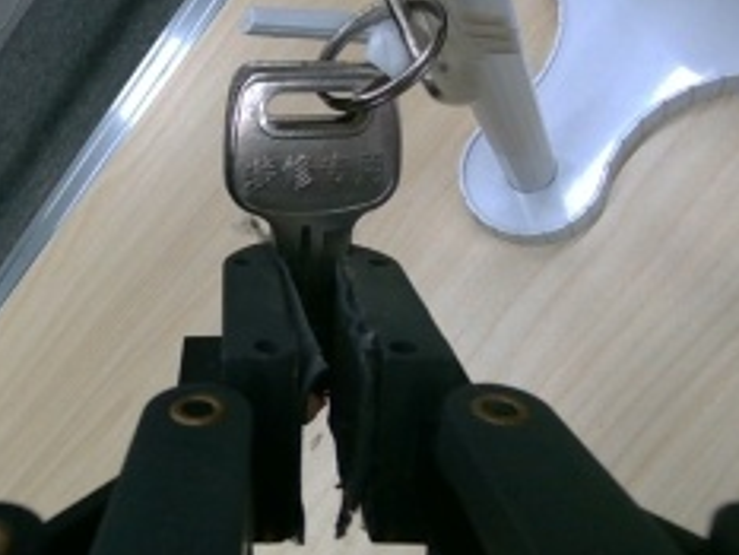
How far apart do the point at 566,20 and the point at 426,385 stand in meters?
0.273

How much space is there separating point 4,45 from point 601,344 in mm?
1668

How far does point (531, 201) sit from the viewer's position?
0.993 feet

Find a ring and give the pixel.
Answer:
(391, 26)

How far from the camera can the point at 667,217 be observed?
0.982 ft

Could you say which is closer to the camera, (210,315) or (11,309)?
(210,315)

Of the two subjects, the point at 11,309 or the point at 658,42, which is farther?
the point at 11,309

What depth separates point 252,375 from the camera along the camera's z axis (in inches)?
3.14

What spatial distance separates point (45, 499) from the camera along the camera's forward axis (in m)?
0.367

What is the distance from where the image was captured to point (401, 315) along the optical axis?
0.092 metres

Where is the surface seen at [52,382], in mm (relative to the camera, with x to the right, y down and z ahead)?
(-186, 62, 383)

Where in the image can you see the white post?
(477,26)

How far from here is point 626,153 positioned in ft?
0.999

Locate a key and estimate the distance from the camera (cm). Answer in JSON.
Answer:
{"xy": [309, 163], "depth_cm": 10.9}

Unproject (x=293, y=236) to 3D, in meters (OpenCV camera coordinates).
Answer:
(-0.013, -0.007, 0.115)

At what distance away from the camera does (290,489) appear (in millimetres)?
82

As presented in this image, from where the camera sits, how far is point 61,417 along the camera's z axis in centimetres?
37.6

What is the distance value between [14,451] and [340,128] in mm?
365

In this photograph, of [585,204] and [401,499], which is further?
[585,204]
